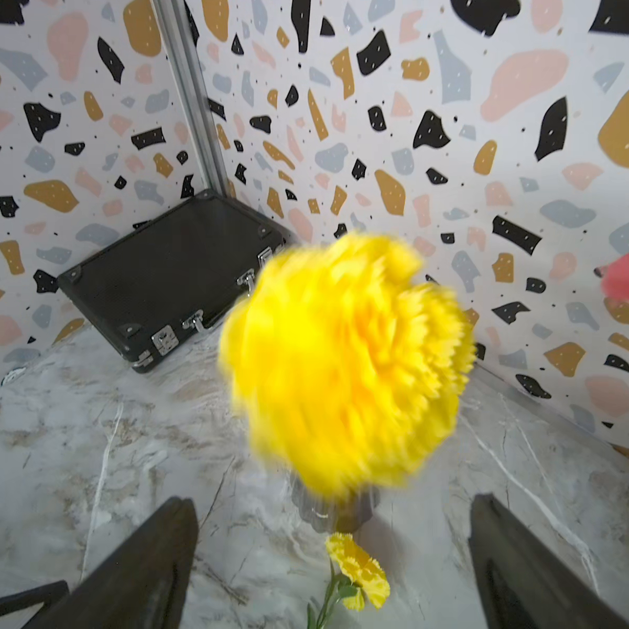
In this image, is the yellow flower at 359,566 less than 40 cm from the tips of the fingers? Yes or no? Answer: Yes
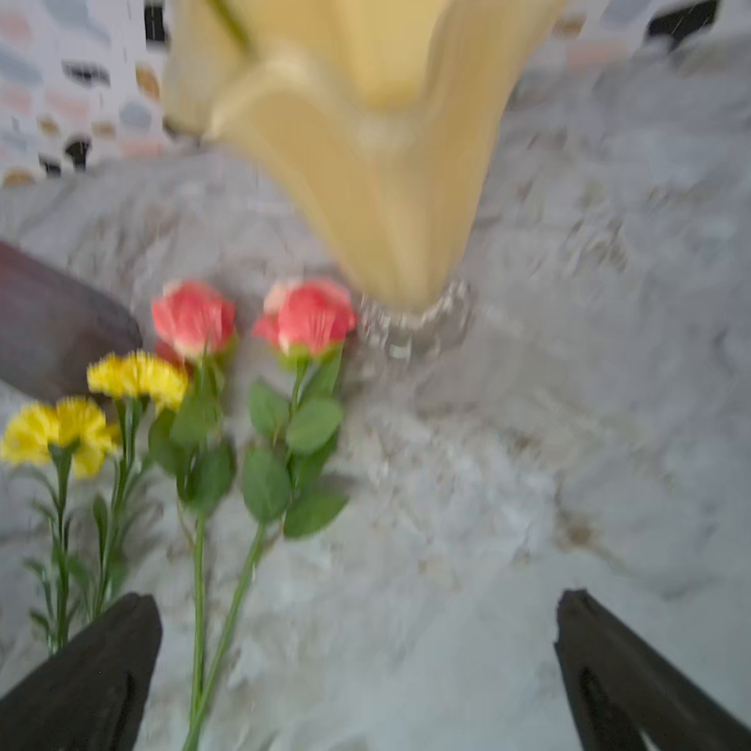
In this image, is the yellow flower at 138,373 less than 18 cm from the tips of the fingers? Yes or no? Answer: No
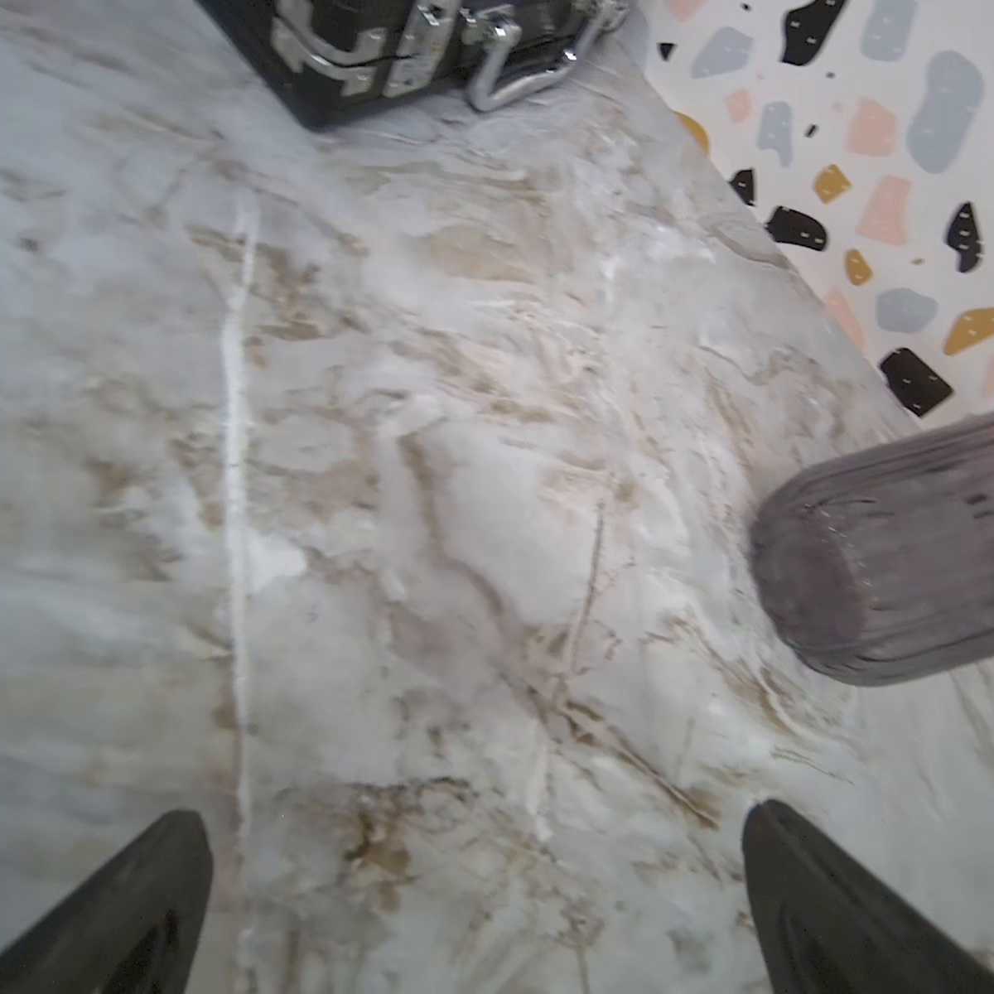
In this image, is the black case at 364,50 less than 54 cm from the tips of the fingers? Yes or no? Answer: Yes
